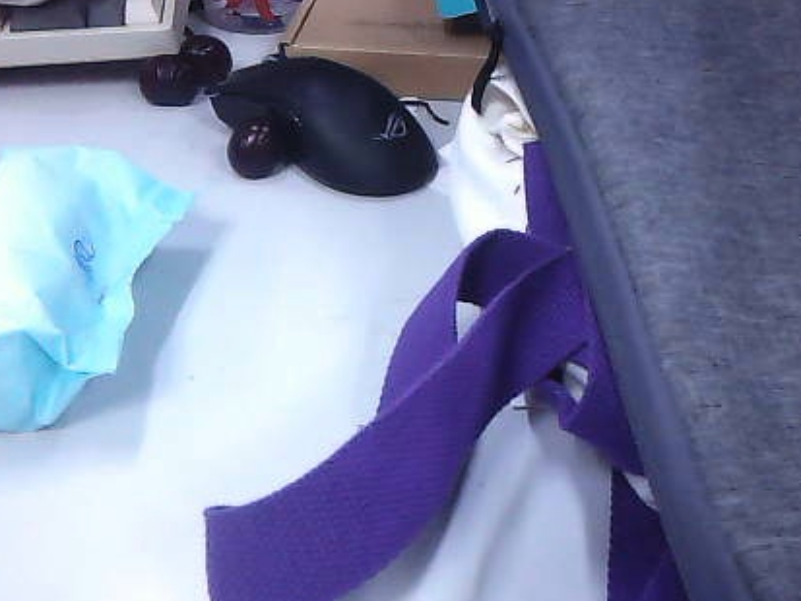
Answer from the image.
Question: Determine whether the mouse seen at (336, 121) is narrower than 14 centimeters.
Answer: Yes

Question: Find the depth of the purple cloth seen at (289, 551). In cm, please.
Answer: 20.3 centimeters

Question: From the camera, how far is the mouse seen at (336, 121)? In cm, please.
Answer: 40.6 centimeters

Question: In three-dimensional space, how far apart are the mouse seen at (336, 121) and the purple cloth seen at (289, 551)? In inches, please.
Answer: 9.7 inches

